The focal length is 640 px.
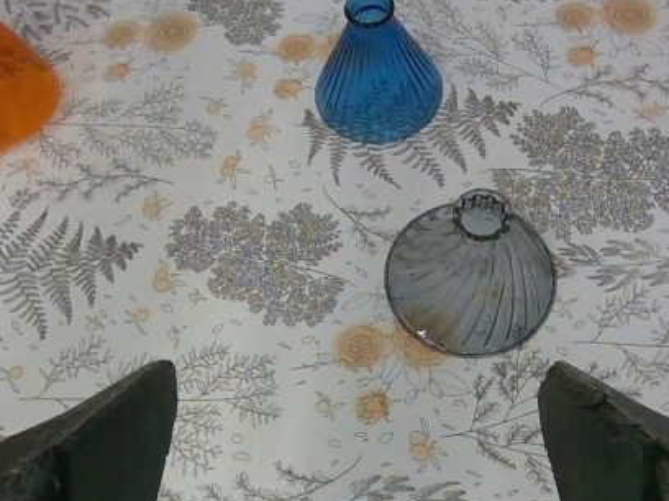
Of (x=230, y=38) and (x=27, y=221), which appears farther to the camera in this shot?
(x=230, y=38)

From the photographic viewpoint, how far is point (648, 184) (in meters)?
0.43

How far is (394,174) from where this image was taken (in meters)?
0.45

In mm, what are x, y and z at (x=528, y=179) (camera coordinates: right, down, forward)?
(133, -48, 439)

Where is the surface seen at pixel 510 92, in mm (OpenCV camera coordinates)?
(129, -115, 473)

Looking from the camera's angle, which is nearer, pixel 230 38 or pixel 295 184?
pixel 295 184

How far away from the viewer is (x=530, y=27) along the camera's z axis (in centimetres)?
49.7

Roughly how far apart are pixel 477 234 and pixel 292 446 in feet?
0.55

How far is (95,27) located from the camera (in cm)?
54.9

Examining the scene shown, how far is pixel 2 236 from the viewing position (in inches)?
18.44

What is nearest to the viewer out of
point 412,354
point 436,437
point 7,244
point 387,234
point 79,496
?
point 79,496

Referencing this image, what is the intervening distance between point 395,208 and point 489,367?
0.13 metres

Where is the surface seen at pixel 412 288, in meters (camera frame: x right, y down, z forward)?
(0.049, 0.024, 0.400)

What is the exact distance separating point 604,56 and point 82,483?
0.48 metres

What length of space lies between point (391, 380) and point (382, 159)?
0.16 m

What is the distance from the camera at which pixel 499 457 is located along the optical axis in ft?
1.18

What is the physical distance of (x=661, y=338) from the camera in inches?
14.93

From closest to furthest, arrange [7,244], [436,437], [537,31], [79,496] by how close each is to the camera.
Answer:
[79,496] → [436,437] → [7,244] → [537,31]

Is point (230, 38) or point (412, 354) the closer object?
point (412, 354)

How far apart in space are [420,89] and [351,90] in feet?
0.16

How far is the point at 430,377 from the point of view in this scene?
386 mm

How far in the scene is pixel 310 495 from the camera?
0.36 meters

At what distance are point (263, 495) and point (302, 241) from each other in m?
0.17
